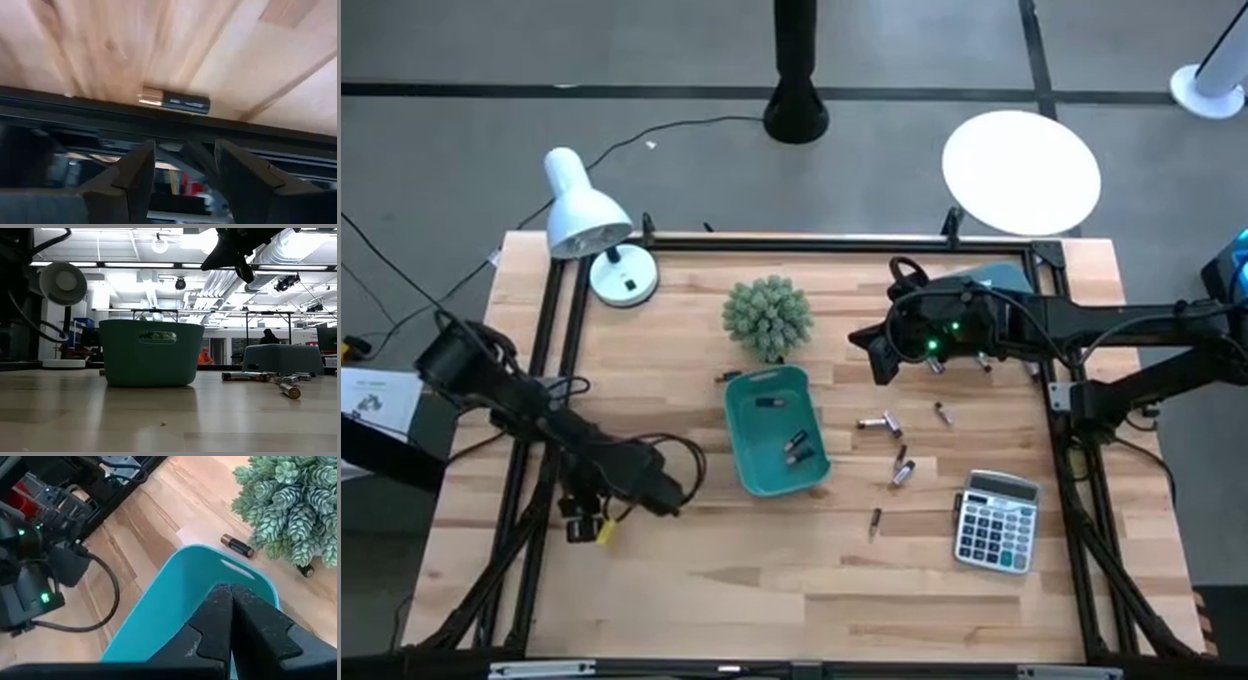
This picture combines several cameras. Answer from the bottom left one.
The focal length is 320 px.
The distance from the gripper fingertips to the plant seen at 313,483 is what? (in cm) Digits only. 18.1
